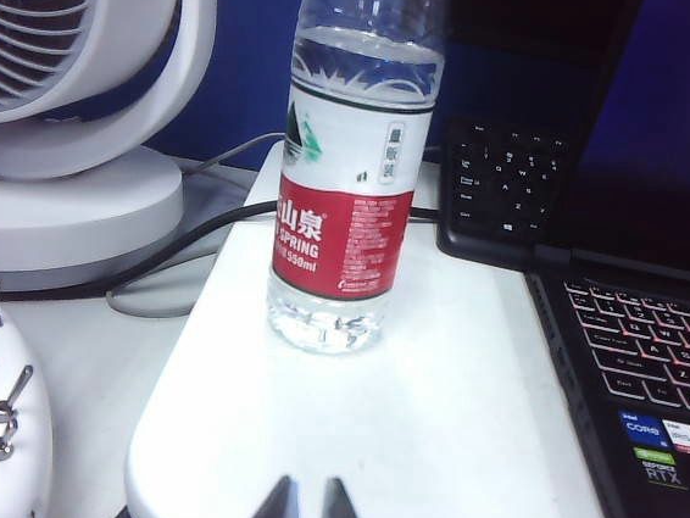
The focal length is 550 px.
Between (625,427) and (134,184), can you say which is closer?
(625,427)

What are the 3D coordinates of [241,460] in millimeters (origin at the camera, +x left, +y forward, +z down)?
(38, 208, 75)

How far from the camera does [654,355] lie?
0.958 ft

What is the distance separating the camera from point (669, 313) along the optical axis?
333 millimetres

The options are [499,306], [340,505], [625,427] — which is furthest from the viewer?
[499,306]

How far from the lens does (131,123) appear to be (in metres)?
0.381

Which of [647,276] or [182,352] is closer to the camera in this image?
[182,352]

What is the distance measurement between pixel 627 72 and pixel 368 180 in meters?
0.189

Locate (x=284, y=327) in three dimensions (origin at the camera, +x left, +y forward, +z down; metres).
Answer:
(0.029, 0.269, 0.033)

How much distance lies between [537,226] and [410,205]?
0.188 meters

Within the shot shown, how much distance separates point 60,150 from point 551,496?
35.3 cm

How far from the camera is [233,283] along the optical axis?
1.023 ft

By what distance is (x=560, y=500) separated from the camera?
218 millimetres

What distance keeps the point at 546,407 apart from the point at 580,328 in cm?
6.1

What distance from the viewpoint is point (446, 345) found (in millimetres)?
297

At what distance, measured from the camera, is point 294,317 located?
0.860ft

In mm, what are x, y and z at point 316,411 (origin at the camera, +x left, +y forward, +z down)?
(12, 238, 66)

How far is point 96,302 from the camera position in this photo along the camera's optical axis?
1.162 feet

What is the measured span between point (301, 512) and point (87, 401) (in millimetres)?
145

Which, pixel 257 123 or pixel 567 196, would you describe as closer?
pixel 567 196

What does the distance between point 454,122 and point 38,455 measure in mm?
389

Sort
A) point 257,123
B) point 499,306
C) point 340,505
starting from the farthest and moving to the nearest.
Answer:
1. point 257,123
2. point 499,306
3. point 340,505

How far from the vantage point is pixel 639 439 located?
0.771 ft
